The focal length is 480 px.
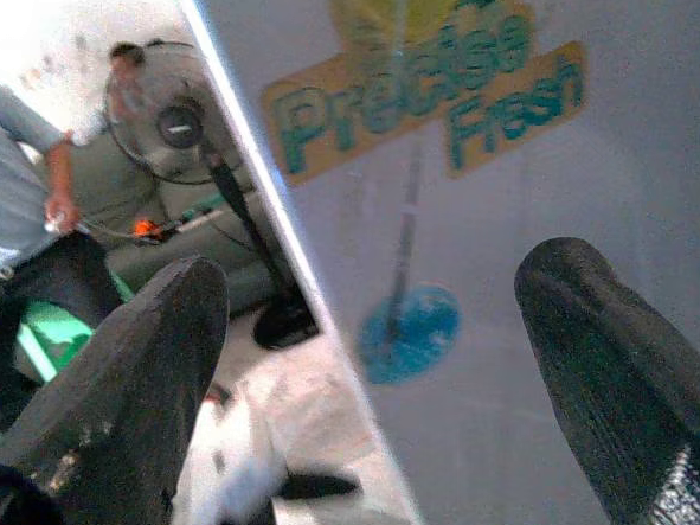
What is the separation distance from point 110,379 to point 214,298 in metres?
0.035

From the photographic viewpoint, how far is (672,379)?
0.201ft

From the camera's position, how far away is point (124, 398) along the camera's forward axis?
0.061 meters

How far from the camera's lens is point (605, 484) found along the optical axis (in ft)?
0.239

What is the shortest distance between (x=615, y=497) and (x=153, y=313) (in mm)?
74

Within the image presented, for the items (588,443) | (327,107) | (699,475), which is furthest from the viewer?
(327,107)

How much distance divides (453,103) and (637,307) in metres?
0.141

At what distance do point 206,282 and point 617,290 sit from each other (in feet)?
0.238

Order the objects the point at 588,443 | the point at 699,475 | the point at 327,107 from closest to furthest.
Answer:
1. the point at 699,475
2. the point at 588,443
3. the point at 327,107

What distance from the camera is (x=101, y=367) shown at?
6.3 cm

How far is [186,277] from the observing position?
0.084 meters

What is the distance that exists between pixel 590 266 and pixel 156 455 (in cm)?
7.8

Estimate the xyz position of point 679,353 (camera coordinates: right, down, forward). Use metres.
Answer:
(0.044, 0.012, 0.064)

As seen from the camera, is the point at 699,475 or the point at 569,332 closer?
the point at 699,475

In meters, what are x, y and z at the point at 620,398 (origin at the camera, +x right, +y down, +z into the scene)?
(0.038, 0.019, 0.068)

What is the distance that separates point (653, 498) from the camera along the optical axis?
2.51 inches

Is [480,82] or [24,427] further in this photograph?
[480,82]

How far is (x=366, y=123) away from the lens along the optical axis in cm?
18.3

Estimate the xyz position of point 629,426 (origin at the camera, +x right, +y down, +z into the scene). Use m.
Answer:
(0.039, 0.023, 0.067)

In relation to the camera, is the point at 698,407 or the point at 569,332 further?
the point at 569,332

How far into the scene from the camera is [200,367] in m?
0.085

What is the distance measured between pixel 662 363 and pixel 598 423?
0.016m

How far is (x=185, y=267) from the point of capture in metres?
0.088
